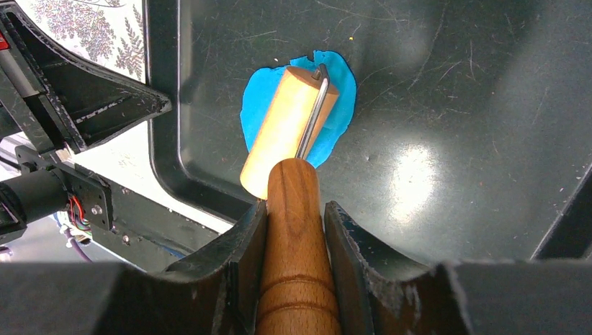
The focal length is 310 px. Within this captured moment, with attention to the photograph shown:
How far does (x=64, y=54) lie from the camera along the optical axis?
0.694 ft

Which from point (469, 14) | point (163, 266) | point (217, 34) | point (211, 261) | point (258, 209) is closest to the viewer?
point (211, 261)

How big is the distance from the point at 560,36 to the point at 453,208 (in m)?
0.121

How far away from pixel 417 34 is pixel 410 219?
13.4 cm

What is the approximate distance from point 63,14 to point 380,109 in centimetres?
35.7

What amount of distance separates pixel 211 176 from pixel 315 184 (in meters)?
0.201

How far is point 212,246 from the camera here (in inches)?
3.59

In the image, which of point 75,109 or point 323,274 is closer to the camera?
point 323,274

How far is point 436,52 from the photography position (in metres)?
0.198

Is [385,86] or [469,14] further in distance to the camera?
[385,86]

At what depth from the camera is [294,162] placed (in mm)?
148

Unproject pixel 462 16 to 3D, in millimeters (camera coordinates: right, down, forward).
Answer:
(100, -91, 186)

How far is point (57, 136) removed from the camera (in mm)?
220

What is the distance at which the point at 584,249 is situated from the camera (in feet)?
0.632

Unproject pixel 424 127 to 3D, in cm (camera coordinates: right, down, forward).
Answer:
(9.0, -2.8, 21.6)

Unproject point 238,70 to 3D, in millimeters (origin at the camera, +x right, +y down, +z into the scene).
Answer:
(-49, -83, 266)

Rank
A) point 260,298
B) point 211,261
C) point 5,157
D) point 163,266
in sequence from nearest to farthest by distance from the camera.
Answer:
point 211,261
point 260,298
point 163,266
point 5,157

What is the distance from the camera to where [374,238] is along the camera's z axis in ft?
0.316

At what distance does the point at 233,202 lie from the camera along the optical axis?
309 millimetres

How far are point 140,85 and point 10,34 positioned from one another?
8.5 cm

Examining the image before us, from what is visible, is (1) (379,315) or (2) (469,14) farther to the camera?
(2) (469,14)

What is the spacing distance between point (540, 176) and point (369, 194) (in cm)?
11.3

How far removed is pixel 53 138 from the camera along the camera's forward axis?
217 millimetres
